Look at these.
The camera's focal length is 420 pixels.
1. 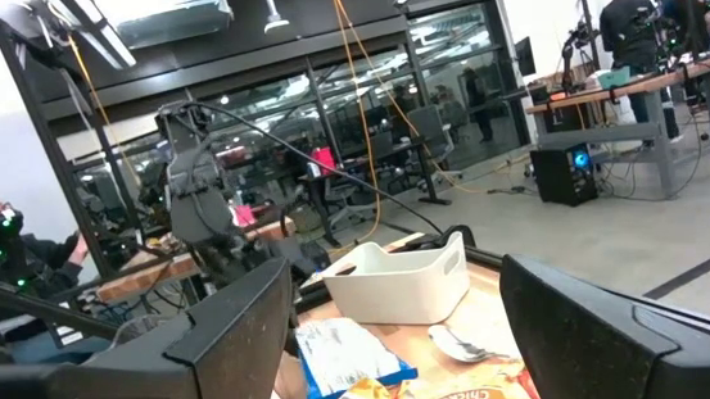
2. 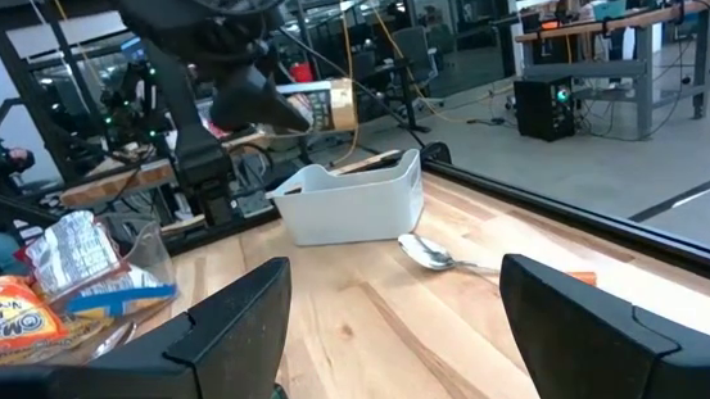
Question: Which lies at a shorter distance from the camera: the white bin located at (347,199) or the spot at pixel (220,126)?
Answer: the spot at pixel (220,126)

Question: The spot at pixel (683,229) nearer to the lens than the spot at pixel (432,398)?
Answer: no

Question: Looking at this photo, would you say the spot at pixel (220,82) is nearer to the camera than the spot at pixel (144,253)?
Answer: yes

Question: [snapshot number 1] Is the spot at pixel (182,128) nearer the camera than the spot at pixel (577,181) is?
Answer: yes

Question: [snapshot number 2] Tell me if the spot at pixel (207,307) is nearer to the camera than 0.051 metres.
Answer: no

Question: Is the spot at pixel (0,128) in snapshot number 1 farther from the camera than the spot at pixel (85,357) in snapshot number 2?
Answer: yes

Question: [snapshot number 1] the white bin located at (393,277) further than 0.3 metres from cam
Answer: yes

